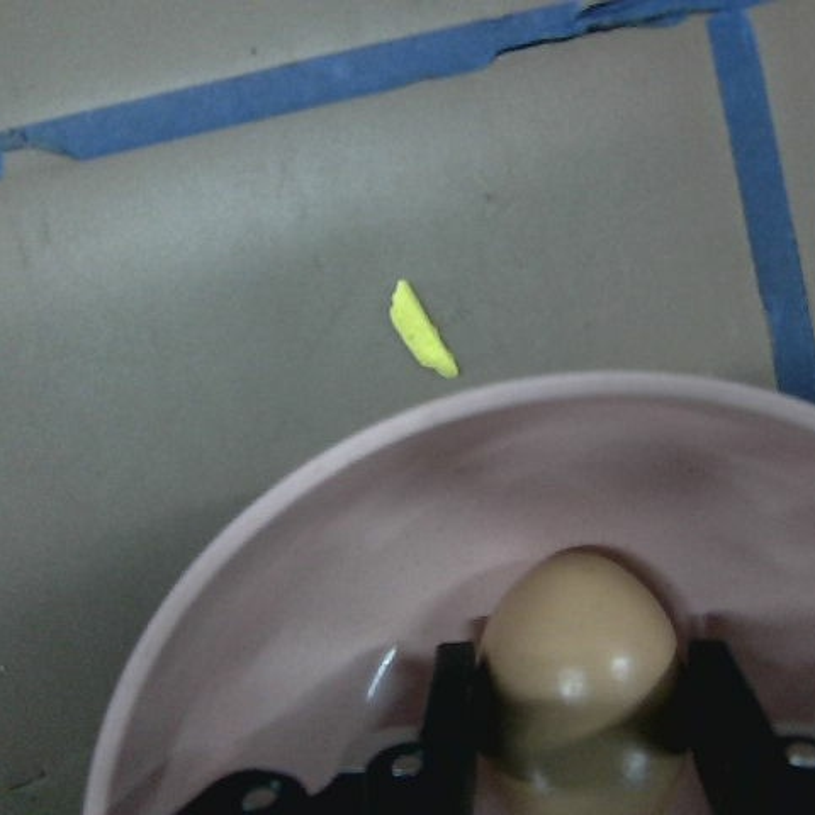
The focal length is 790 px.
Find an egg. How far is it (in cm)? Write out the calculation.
Pixel: (579, 663)
Edges: (487, 686), (675, 680)
Apparent size = √((675 - 487)² + (686 - 680)²) = 188 px
Real size ≈ 3.5 cm
Distance = focal length × real size / apparent size = 790 × 3.5 / 188 = 14.7 cm
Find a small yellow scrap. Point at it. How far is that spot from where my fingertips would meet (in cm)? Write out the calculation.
Where the fingertips would meet: pixel (579, 692), depth ≈ 16.0 cm
Small yellow scrap: pixel (415, 326), depth ≈ 16.7 cm
Forward = object depth - fingertip depth = 16.7 - 16.0 = 0.7 cm
Right of the fingertips ≈ -3.5 cm
Down from the fingertips ≈ -7.5 cm
Distance = √(forward² + right² + down²) = √(0.7² + (-3.5)² + (-7.5)²) = 8.3 cm
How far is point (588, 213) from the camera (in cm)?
16.6
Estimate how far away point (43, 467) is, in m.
0.17
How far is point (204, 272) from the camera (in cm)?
16.8
